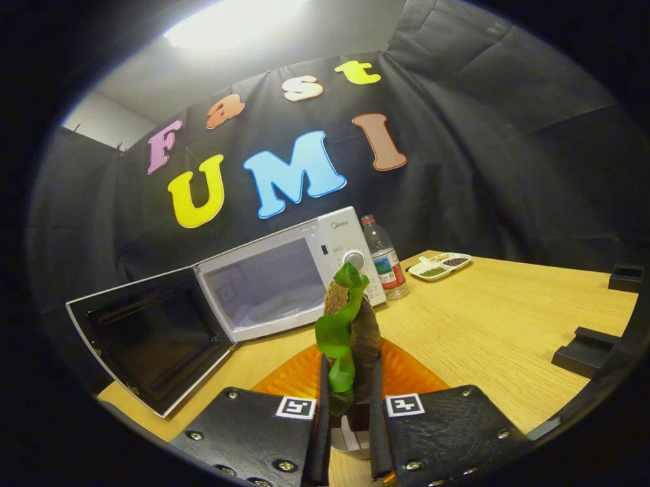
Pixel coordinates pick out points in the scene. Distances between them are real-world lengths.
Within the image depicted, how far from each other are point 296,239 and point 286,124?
0.65 metres

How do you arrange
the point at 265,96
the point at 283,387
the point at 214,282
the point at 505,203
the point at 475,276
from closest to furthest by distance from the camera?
1. the point at 283,387
2. the point at 475,276
3. the point at 214,282
4. the point at 505,203
5. the point at 265,96

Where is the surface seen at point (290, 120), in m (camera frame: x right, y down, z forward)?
(-0.157, -0.586, 0.781)

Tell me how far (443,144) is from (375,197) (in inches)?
15.67

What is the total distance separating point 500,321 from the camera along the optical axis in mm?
218

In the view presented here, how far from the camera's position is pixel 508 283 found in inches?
12.00

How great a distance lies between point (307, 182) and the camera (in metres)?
0.78

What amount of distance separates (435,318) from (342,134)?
0.79 m

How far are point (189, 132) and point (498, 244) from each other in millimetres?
1519

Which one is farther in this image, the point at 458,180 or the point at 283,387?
the point at 458,180

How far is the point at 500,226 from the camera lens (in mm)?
639

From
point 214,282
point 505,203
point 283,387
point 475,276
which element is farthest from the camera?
point 505,203

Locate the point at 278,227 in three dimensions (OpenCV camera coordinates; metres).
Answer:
(-0.168, -0.066, 0.789)

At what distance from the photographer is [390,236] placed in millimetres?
780

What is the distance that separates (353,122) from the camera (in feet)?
2.50

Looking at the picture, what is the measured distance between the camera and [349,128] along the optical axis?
2.508 ft

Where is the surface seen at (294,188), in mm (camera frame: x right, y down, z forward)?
(-114, -228, 775)

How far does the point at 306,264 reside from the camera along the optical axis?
0.49 m

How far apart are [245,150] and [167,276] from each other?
67.1 centimetres

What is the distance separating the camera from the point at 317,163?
0.77 m

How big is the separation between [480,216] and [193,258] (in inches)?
45.68

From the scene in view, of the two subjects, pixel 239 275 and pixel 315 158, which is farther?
pixel 315 158
